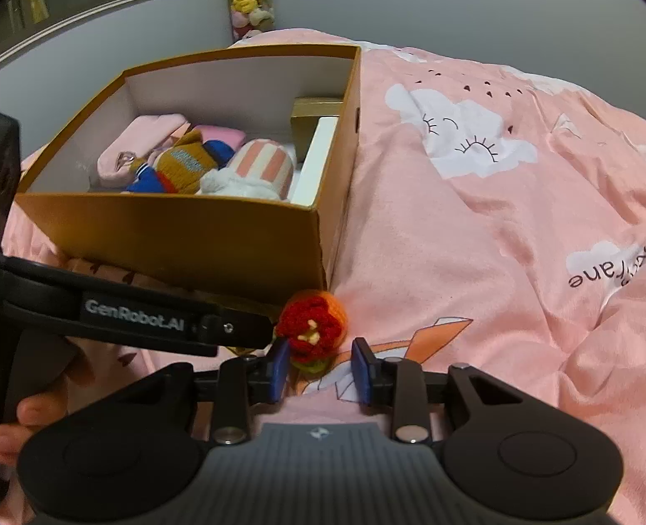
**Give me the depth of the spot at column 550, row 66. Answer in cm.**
Approximately 104.0 cm.

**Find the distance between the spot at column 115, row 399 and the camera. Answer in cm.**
Approximately 6.0 cm.

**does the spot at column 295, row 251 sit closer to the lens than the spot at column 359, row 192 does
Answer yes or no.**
Yes.

